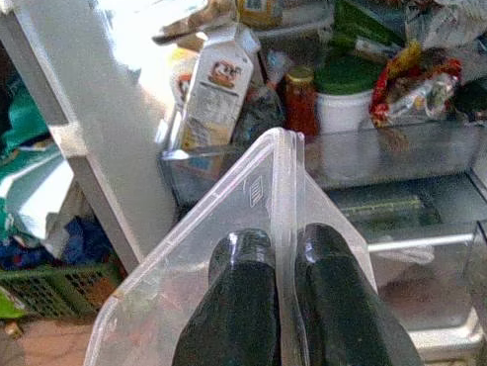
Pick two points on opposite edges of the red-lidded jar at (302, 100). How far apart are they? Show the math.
Actual size ≈ 4.1 cm
Endpoints: (285, 101), (315, 100)
Apparent size = √((315 - 285)² + (101 - 100)²) = 30 px
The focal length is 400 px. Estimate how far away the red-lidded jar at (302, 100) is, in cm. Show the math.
Depth = focal length · actual size / apparent size = 400 · 4.1 / 30 = 54.7 cm
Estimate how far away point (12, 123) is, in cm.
64.4
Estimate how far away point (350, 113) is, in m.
0.55
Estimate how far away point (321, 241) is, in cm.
8.4
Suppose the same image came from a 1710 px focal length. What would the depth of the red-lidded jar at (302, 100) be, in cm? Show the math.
Depth = focal length · actual size / apparent size = 1710 · 4.1 / 30 = 233.7 cm
